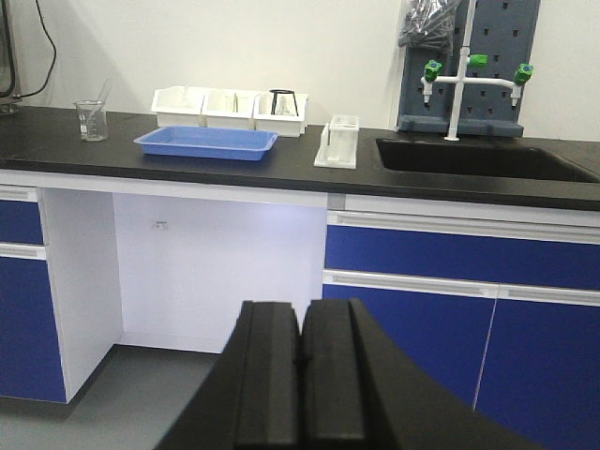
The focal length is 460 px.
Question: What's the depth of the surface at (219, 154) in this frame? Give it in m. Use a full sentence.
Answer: Measured from the camera, the surface at (219, 154) is 1.105 m away.

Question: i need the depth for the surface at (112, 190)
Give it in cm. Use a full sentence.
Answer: The distance between the lens and the surface at (112, 190) is 105.5 cm.

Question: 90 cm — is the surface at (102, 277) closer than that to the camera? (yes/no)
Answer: No

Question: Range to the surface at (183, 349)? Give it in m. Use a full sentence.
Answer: Along the camera's viewing axis, the surface at (183, 349) is 1.611 m out.

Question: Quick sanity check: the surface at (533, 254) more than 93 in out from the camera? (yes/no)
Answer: No

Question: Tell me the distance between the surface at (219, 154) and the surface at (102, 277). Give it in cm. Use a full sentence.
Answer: The surface at (219, 154) and the surface at (102, 277) are 62.3 cm apart.

